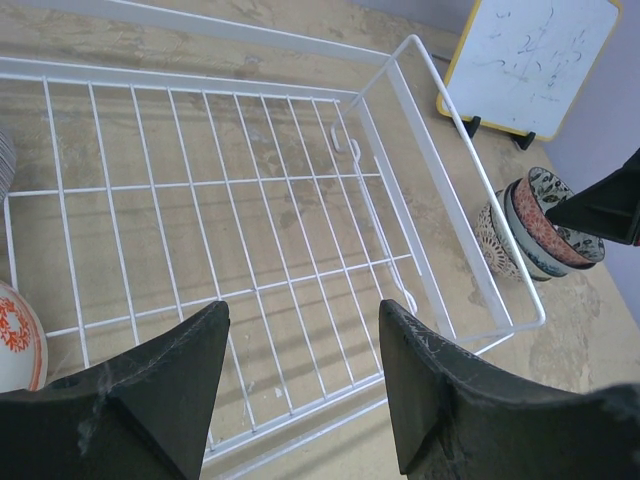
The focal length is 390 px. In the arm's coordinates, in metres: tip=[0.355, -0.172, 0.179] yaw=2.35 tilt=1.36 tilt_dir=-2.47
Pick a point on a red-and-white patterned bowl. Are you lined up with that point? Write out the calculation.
Red-and-white patterned bowl: at (23, 344)
Where the gripper would land, going straight down: (203, 376)
Error right in the picture ≈ -0.096 m
Error up in the picture ≈ -0.005 m (measured parallel to the ground, though from here the point appears above the landing spot)
Picture right, in the arm's axes = (cos(yaw), sin(yaw)) = (cos(2.35), sin(2.35)) = (-0.703, 0.711)
Picture up, in the arm's axes = (-sin(yaw), cos(yaw)) = (-0.711, -0.703)
Move = error right × picture right + error up × picture up = -0.096 × (-0.703, 0.711) + (-0.005) × (-0.711, -0.703) = (0.071, -0.065) m
Target = tip + move = (0.355, -0.172) + (0.071, -0.065) = (0.426, -0.237) m
Distance to move = √(0.071² + (-0.065)²) = 0.096 m
Lined up (within 0.02 m)? 0.096 ≥ 0.02, so no
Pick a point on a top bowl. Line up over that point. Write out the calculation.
Top bowl: at (534, 202)
Where the gripper would land, going straight down: (203, 376)
Error right in the picture ≈ 0.270 m
Error up in the picture ≈ 0.167 m
Picture right, in the arm's axes = (cos(yaw), sin(yaw)) = (cos(2.35), sin(2.35)) = (-0.703, 0.711)
Picture up, in the arm's axes = (-sin(yaw), cos(yaw)) = (-0.711, -0.703)
Move = error right × picture right + error up × picture up = 0.270 × (-0.703, 0.711) + 0.167 × (-0.711, -0.703) = (-0.309, 0.075) m
Target = tip + move = (0.355, -0.172) + (-0.309, 0.075) = (0.046, -0.097) m
Distance to move = √((-0.309)² + 0.075²) = 0.318 m
Lined up already (within 0.02 m)? 0.318 ≥ 0.02, so no
